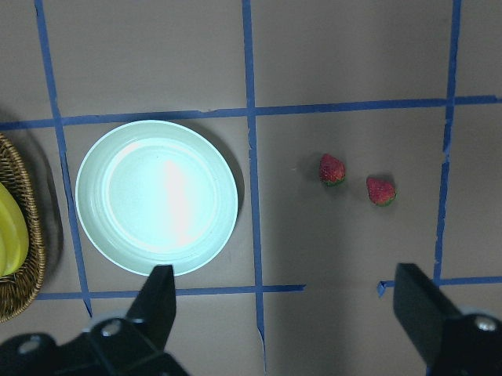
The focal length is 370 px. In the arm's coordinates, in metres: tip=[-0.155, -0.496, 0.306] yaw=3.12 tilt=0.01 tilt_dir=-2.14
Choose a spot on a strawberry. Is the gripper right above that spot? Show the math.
Strawberry: at (332, 168)
Going straight down, the gripper lands at: (270, 169)
Error right in the picture ≈ 0.072 m
Error up in the picture ≈ 0.004 m
Picture right, in the arm's axes = (cos(yaw), sin(yaw)) = (cos(3.12), sin(3.12)) = (-1.000, 0.022)
Picture up, in the arm's axes = (-sin(yaw), cos(yaw)) = (-0.022, -1.000)
Move = error right × picture right + error up × picture up = 0.072 × (-1.000, 0.022) + 0.004 × (-0.022, -1.000) = (-0.072, -0.002) m
Goal = tip + move = (-0.155, -0.496) + (-0.072, -0.002) = (-0.227, -0.498) m
Length of the move = √((-0.072)² + (-0.002)²) = 0.072 m
Lined up (within 0.02 m)? 0.072 ≥ 0.02, so no
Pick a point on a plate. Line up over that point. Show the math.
Plate: at (155, 192)
Going straight down, the gripper lands at: (270, 169)
Error right in the picture ≈ -0.144 m
Error up in the picture ≈ -0.026 m
Picture right, in the arm's axes = (cos(yaw), sin(yaw)) = (cos(3.12), sin(3.12)) = (-1.000, 0.022)
Picture up, in the arm's axes = (-sin(yaw), cos(yaw)) = (-0.022, -1.000)
Move = error right × picture right + error up × picture up = -0.144 × (-1.000, 0.022) + (-0.026) × (-0.022, -1.000) = (0.145, 0.023) m
Goal = tip + move = (-0.155, -0.496) + (0.145, 0.023) = (-0.010, -0.473) m
Length of the move = √(0.145² + 0.023²) = 0.147 m
Lined up before the move (within 0.02 m)? 0.147 ≥ 0.02, so no
